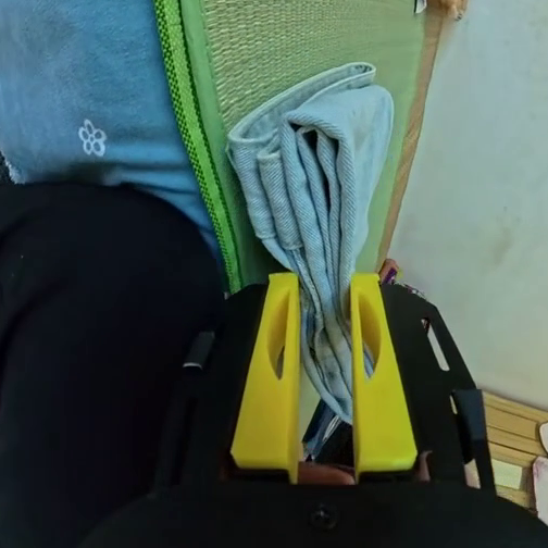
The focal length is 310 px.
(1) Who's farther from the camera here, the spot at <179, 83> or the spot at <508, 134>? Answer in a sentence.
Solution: The spot at <508, 134> sits farther back.
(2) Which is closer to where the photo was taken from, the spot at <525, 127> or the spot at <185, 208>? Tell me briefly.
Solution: the spot at <185, 208>
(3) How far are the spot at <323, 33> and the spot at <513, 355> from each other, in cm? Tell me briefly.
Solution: Best guess: 232.3 centimetres.
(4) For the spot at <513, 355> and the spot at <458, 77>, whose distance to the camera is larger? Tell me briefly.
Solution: Farther: the spot at <513, 355>
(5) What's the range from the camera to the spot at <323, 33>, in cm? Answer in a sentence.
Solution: I'd estimate 27.8 centimetres.
